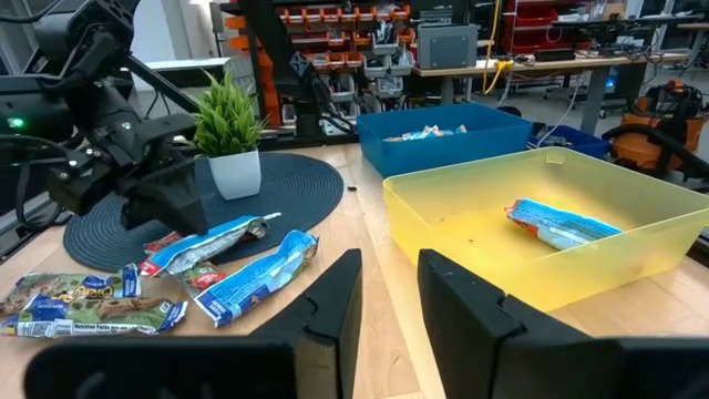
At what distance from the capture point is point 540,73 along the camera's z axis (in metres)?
2.405

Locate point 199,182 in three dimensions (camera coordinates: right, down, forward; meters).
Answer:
(-0.251, -0.031, 0.572)

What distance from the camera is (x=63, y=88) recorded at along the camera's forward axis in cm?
32.9

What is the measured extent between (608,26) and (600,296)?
386.4 centimetres

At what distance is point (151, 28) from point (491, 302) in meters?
5.768

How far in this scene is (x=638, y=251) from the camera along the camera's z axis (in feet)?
0.982

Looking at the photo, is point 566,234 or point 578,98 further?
point 578,98

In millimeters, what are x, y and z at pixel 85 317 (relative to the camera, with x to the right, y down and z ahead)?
(-216, 92, 282)

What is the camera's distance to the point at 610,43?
3178 mm

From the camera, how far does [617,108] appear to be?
3.468 metres

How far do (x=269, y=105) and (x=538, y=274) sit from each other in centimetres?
242.1

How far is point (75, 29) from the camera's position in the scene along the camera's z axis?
0.328 metres

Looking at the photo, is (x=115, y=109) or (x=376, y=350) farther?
(x=115, y=109)

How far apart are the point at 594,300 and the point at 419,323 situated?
15.3 cm

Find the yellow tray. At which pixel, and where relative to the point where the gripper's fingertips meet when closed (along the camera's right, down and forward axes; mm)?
(465, 182), offset (121, -41, 320)

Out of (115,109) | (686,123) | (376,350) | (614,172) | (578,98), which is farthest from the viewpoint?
(578,98)

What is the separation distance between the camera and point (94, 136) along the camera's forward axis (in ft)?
1.092

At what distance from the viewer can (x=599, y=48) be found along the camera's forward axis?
276.2cm
